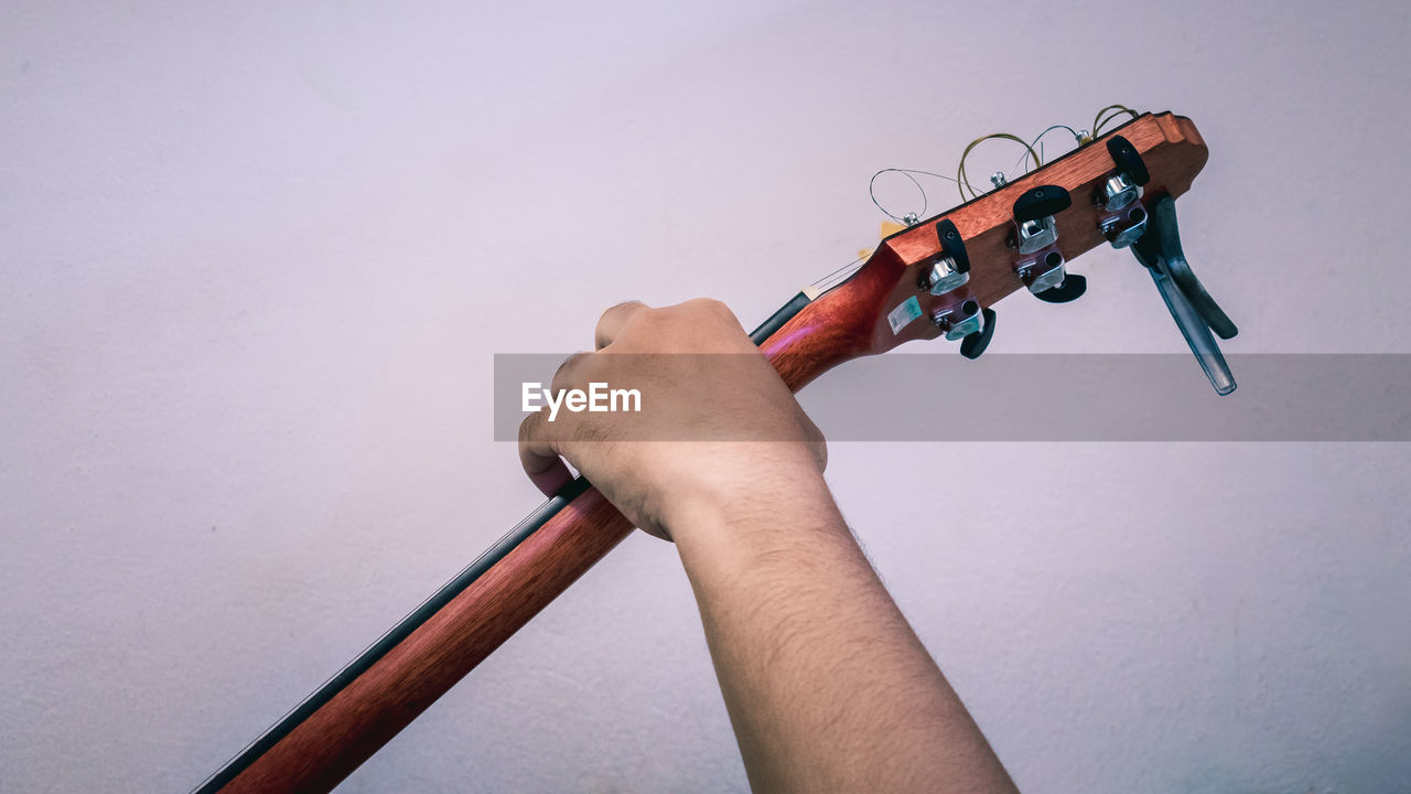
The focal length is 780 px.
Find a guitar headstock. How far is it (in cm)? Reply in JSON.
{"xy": [999, 249], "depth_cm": 35.5}
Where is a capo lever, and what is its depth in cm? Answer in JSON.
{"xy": [1185, 294], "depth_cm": 35.1}
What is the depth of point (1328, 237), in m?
0.504
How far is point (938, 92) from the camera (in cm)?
52.1
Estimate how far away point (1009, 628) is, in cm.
45.7
